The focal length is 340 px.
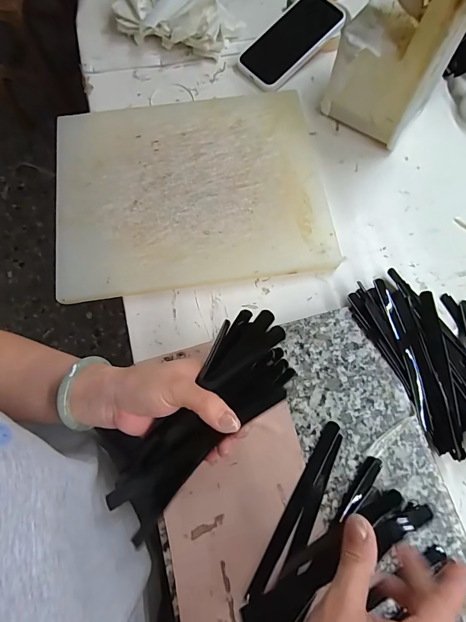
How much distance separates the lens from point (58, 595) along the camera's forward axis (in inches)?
8.43

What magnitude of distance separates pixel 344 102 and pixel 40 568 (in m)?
0.585

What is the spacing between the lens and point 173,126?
480 mm

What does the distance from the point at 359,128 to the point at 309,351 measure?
341mm

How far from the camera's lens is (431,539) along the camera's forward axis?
0.322 metres

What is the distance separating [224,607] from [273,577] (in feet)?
0.164

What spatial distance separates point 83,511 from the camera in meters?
0.272

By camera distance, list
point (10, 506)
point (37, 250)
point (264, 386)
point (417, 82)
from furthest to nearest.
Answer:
1. point (37, 250)
2. point (417, 82)
3. point (264, 386)
4. point (10, 506)

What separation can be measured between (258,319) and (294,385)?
0.118m

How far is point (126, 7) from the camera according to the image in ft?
1.748

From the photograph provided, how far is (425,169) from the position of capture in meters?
0.481

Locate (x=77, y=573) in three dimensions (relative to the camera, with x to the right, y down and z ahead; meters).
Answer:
(-0.106, 0.180, 0.234)

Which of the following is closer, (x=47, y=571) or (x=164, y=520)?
(x=47, y=571)

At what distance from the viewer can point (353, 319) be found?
0.389 meters

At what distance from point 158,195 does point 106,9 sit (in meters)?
0.392

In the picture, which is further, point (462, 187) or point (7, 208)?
point (7, 208)

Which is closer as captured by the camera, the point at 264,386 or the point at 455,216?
the point at 264,386

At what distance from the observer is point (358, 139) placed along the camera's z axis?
50.0 centimetres

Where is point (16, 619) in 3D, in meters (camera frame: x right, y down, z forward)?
(-0.123, 0.175, 0.194)

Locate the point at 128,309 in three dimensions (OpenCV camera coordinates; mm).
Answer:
(-128, -2, 419)

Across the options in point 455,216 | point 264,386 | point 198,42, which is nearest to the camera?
point 264,386

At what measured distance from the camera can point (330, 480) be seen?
0.338 metres

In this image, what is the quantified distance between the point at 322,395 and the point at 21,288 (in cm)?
119.9
